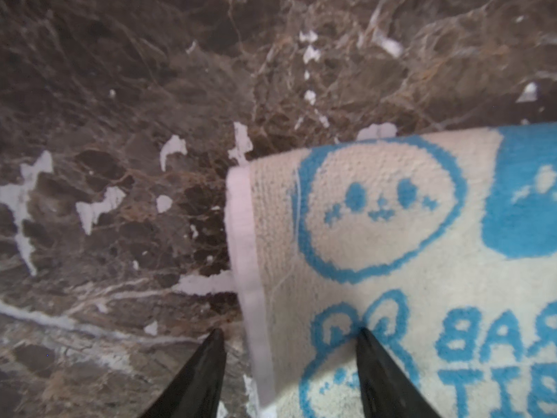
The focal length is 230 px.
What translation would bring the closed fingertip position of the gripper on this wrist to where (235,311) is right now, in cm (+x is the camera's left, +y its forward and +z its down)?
(2.1, 0.5, -1.1)

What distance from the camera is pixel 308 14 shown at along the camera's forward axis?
7.5 cm

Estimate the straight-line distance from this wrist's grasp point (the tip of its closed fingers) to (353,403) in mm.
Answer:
40

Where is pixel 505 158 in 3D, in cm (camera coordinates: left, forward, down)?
(-6.6, 6.5, -1.4)

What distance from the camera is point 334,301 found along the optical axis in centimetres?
8.2

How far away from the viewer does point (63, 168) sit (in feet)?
0.281

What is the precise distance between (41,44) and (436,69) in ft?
0.423

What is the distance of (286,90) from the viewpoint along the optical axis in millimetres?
80

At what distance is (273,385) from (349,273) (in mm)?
51

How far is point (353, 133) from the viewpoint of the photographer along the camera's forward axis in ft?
0.272

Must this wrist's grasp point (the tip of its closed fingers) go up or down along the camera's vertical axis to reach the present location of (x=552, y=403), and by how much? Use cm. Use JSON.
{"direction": "down", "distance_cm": 2.3}

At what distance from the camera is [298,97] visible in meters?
0.080

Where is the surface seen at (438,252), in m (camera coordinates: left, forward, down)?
(-0.054, 0.077, 0.014)

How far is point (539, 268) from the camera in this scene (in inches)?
3.10

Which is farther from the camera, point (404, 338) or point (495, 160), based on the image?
point (404, 338)

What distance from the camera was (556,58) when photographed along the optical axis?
7.7 centimetres

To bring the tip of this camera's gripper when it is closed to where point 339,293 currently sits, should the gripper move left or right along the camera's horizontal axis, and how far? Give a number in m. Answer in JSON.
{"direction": "right", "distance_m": 0.018}

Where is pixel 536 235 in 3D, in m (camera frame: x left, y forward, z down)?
(-0.086, 0.074, 0.008)

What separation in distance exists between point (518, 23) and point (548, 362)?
0.391 feet

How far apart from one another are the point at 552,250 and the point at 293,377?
0.332 ft

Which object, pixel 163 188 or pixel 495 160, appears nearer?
pixel 495 160

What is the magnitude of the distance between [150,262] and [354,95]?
96 mm

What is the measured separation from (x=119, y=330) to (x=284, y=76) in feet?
0.376

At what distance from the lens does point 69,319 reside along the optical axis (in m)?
0.100
